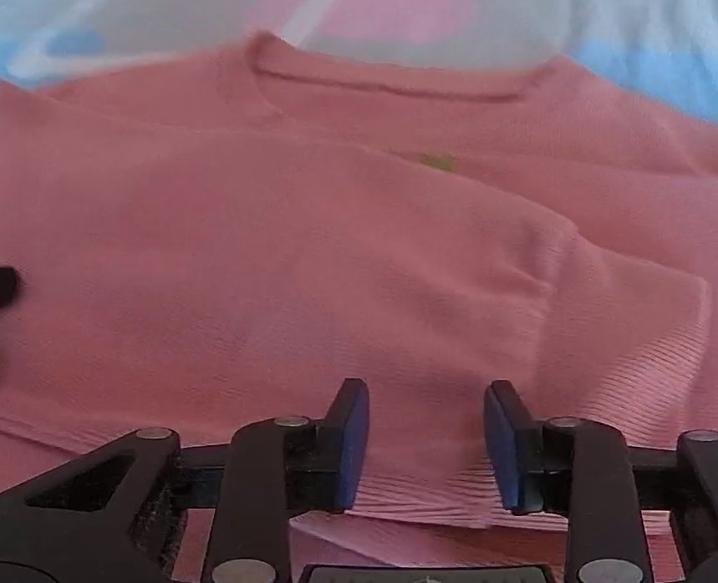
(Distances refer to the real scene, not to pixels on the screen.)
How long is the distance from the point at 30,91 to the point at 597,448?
15.26 inches

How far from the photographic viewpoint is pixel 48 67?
39.4 centimetres

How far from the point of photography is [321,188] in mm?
256

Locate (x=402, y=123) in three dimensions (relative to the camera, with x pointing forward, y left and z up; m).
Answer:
(0.284, -0.020, 0.079)

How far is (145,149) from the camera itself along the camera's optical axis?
11.65 inches

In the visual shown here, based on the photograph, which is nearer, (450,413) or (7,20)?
(450,413)

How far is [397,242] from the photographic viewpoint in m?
0.23

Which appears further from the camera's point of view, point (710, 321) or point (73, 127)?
point (73, 127)

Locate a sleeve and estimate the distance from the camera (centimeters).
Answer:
(612,325), 18.4 centimeters

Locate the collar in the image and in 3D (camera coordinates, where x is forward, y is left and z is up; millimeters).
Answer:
[395,78], at (312, -18, 111)

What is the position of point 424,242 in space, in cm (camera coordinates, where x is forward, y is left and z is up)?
(22.9, -2.4, 1.8)

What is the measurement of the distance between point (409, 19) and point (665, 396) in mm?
283

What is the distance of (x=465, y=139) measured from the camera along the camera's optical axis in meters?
0.27

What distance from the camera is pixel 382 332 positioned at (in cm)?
20.5

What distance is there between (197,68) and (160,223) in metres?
0.14

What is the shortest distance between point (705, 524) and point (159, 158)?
0.28 meters

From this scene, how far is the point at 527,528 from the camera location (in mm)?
157

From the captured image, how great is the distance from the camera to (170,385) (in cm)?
20.3

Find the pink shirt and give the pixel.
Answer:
(395, 251)

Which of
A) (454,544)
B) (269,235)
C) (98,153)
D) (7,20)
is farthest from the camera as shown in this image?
(7,20)
